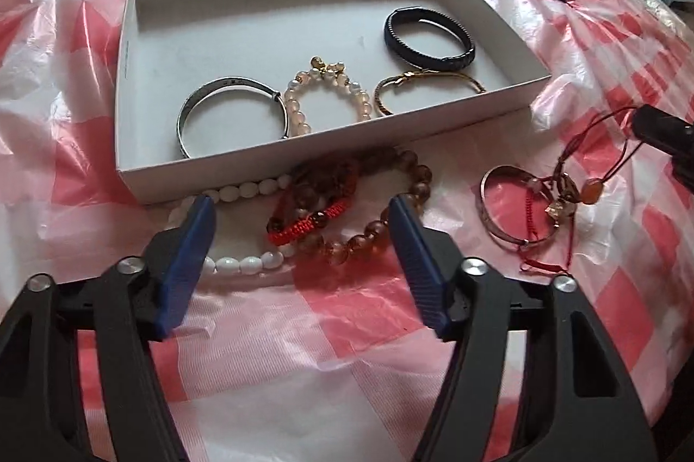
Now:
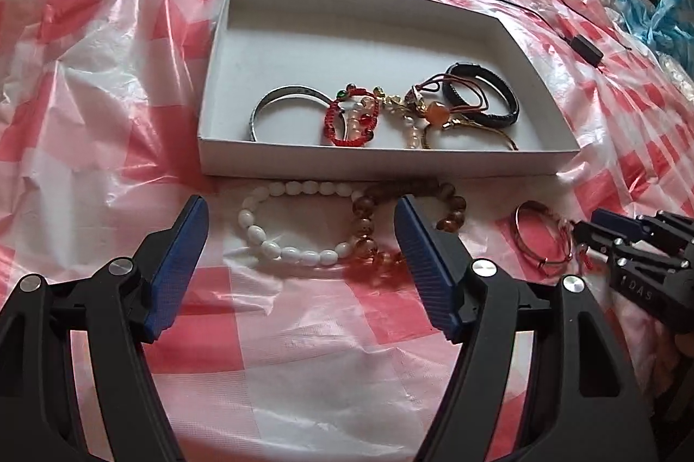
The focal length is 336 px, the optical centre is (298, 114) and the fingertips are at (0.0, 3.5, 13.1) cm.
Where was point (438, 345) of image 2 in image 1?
[410, 351]
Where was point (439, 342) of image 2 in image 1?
[415, 345]
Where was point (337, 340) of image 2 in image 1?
[288, 359]
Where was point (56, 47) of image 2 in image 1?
out of view
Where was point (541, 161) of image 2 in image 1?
[511, 97]
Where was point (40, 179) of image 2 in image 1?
out of view
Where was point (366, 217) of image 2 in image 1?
[309, 208]
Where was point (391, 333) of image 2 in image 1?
[352, 343]
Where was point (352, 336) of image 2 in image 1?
[305, 352]
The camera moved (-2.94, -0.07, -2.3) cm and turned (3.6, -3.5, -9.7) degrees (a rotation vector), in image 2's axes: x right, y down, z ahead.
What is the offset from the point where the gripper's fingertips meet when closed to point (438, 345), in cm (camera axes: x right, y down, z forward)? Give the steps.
Match in image 1: (410, 351)
Lens distortion: too large to triangulate
Depth by eye ≈ 11.6 cm
Right of the camera ≈ 6.3 cm
Down from the camera ≈ 10.5 cm
From the fingertips = (right, down, depth) - fingertips = (6.3, 10.5, 11.6) - (0.0, 3.5, 13.1) = (6.3, 7.0, -1.5) cm
If I closed now, would that point be between the fingertips? no
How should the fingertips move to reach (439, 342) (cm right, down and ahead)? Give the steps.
Match in image 1: (415, 345)
Lens distortion: too large to triangulate
Depth by eye ≈ 11.9 cm
Right of the camera ≈ 6.5 cm
Down from the camera ≈ 10.6 cm
From the fingertips = (right, down, depth) - fingertips = (6.5, 10.6, 11.9) - (0.0, 3.5, 13.1) = (6.5, 7.1, -1.2) cm
If I closed now, would that point be between the fingertips? no
